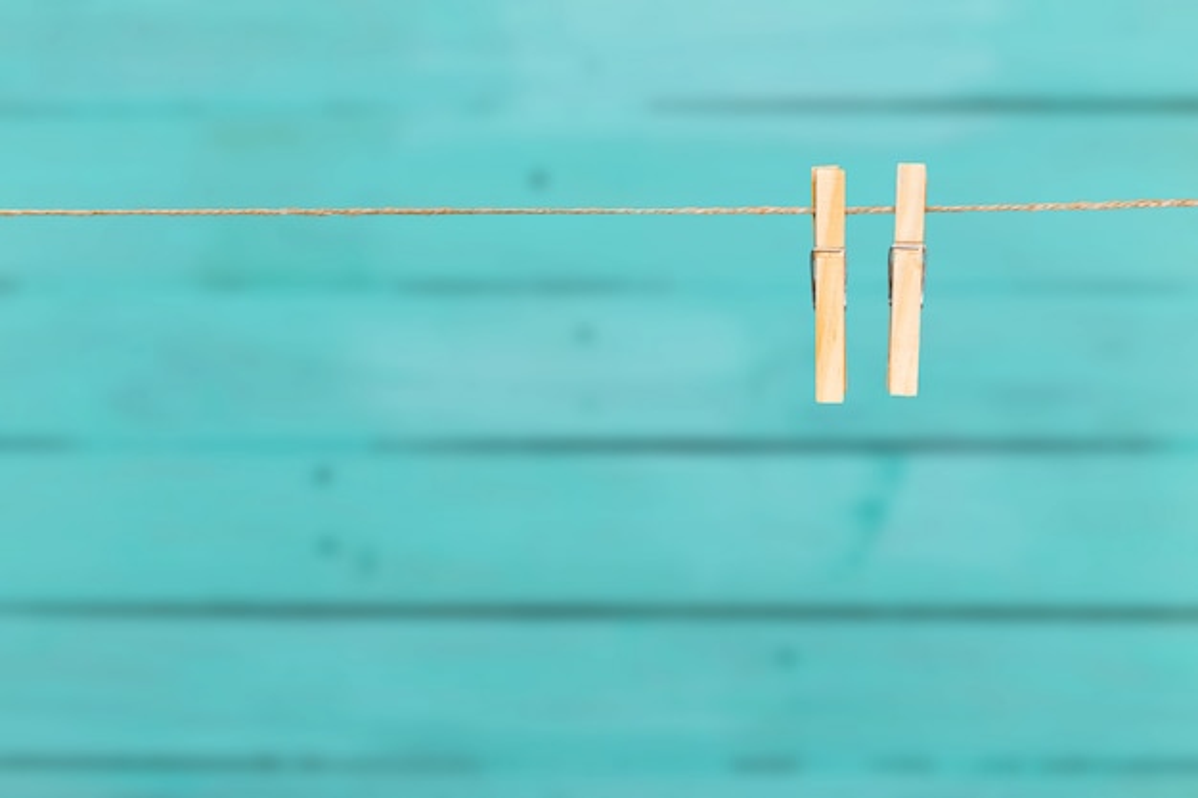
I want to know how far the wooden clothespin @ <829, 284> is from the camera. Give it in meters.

It's 0.603 m away.

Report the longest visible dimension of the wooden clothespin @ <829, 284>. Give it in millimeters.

Looks like 72 mm.

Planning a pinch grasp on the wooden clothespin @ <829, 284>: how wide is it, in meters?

I'd estimate 0.010 m.

